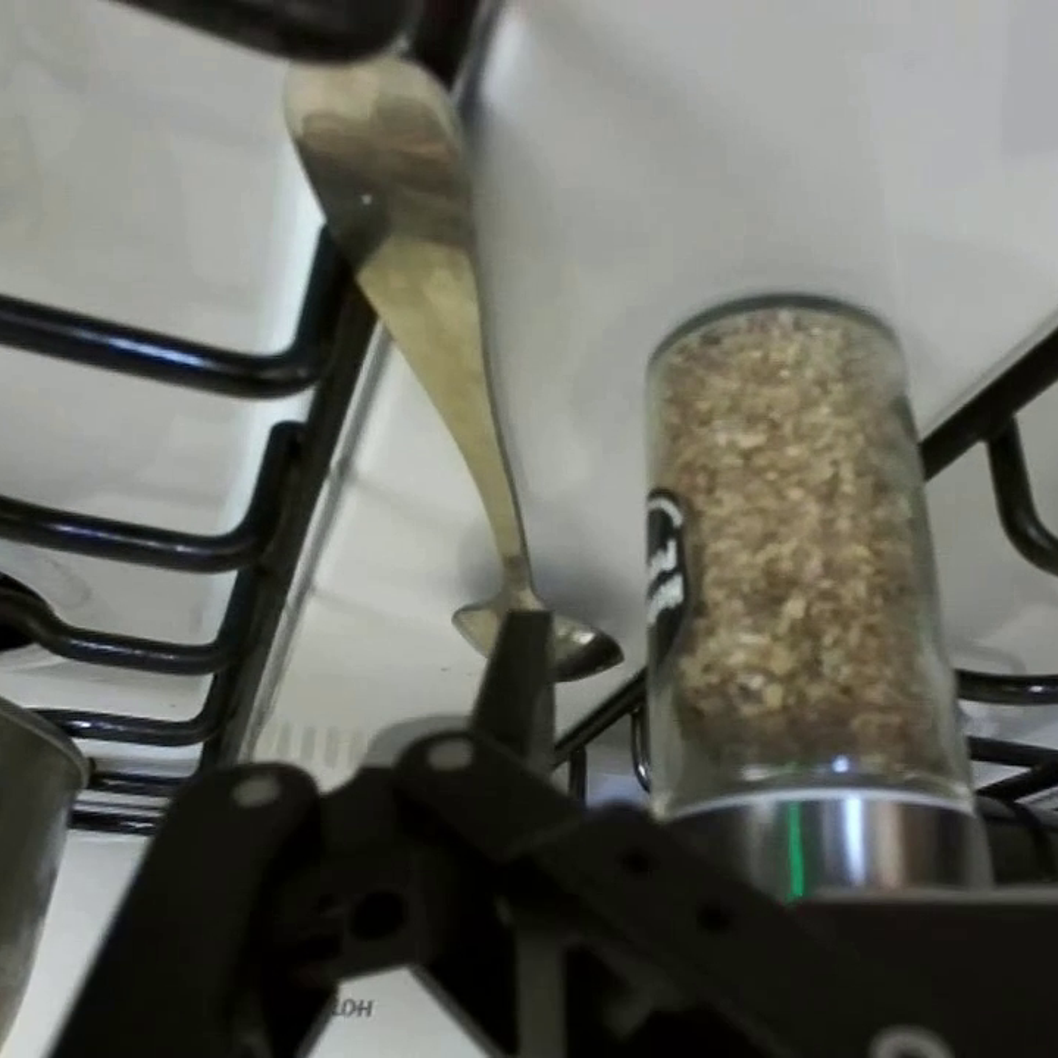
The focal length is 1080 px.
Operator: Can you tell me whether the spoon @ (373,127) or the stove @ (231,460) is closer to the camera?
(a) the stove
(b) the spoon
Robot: (b)
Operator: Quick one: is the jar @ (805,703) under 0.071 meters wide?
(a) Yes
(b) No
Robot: (a)
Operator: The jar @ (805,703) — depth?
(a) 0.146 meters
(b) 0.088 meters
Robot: (a)
